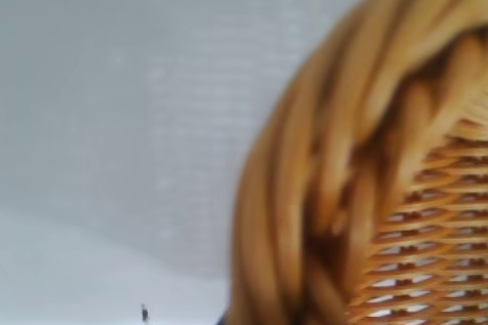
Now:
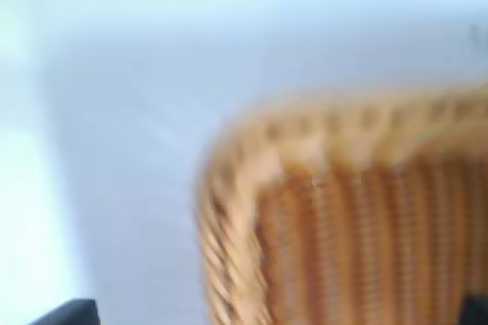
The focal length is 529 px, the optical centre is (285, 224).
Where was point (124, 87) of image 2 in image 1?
out of view
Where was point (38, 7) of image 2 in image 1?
out of view
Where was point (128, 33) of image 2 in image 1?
out of view
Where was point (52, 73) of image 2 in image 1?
out of view
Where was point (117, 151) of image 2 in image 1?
out of view
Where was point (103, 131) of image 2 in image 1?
out of view
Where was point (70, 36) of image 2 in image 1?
out of view
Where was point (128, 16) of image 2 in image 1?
out of view
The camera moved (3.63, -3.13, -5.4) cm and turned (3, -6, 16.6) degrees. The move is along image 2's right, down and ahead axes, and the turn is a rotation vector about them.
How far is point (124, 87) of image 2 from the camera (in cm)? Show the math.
Same point in image 1: out of view, so can't triangulate
Depth ≈ 24.2 cm
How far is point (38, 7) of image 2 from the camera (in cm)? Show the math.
Same point in image 1: out of view, so can't triangulate
Depth ≈ 22.6 cm
